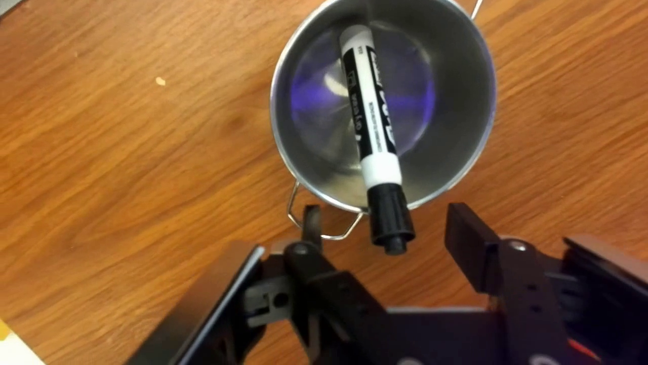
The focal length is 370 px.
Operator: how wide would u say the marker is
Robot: Approx. 0.016m
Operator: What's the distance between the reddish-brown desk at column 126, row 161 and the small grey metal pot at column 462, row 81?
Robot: Approx. 0.202m
